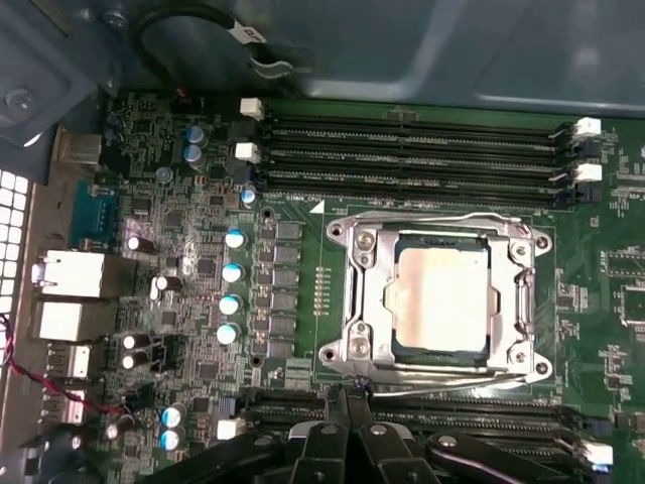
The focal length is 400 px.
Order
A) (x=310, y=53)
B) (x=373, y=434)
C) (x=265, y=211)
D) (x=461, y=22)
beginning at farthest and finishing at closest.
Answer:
(x=265, y=211) > (x=310, y=53) > (x=461, y=22) > (x=373, y=434)

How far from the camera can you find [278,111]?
0.628ft

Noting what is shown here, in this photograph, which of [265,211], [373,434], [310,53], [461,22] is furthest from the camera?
[265,211]

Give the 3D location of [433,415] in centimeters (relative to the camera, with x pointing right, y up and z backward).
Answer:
(4.9, -7.3, -17.2)

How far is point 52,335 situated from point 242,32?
0.136m

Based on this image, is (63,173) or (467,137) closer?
(63,173)

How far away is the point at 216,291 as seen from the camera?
0.596ft

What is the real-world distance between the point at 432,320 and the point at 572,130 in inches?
4.09

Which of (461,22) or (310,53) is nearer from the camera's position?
(461,22)

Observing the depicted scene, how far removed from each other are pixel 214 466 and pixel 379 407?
96 mm

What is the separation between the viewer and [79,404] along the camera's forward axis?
0.162 metres

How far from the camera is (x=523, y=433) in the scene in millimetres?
171

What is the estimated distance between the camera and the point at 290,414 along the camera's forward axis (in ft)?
0.565

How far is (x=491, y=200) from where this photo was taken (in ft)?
0.604

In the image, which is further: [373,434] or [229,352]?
[229,352]

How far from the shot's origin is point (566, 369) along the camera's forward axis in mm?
177

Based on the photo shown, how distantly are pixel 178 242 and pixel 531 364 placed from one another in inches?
6.55

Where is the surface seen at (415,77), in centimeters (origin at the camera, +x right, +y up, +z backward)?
(4.1, 7.5, -17.4)

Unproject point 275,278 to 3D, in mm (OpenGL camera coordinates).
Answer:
(-20, -14, -175)

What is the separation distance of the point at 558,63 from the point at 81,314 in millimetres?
211

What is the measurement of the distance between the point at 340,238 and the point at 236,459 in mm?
107

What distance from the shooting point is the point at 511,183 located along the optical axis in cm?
18.4

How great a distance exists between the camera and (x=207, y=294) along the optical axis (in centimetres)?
18.1
